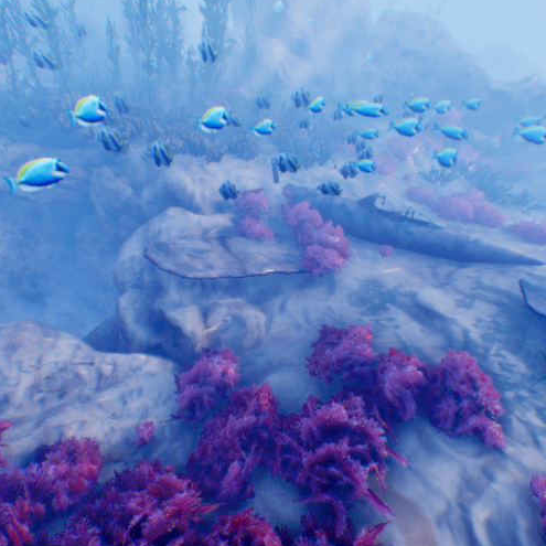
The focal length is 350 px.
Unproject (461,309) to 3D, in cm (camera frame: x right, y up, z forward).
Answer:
(386, -75, 701)

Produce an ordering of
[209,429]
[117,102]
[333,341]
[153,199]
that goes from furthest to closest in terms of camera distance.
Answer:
[153,199] > [117,102] > [333,341] > [209,429]

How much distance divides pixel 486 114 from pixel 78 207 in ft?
66.4

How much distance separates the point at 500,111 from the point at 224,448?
70.5 feet

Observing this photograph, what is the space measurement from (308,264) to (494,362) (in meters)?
4.56

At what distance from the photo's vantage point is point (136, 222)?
12.1m

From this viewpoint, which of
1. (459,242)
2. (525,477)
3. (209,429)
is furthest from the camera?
(459,242)

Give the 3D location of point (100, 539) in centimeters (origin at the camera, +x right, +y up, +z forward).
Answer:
(-166, -259, 342)

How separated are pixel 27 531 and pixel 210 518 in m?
1.89

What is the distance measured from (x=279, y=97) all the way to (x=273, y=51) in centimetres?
344

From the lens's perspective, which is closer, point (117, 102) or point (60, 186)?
point (117, 102)

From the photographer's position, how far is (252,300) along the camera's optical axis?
8.90m

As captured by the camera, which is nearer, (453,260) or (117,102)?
(453,260)

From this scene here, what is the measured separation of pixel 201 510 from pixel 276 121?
1620 cm

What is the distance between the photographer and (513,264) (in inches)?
331

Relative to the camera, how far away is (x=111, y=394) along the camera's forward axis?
6.55 meters

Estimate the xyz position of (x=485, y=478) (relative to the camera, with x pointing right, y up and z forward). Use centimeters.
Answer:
(269, -259, 423)

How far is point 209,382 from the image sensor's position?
645 centimetres

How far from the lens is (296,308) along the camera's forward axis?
829 centimetres

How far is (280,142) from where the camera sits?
15.3m

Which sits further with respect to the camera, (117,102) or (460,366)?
(117,102)

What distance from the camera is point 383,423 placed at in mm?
4885

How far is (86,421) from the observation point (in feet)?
19.5
